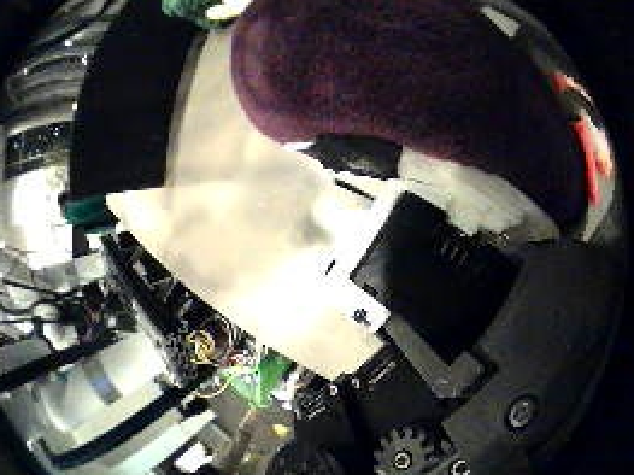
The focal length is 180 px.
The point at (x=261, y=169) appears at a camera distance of 14.6 cm.
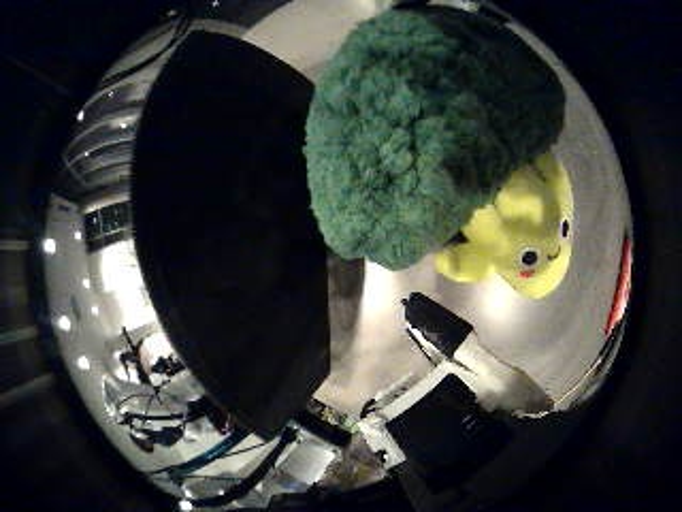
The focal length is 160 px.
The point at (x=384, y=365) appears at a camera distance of 16.0 cm.
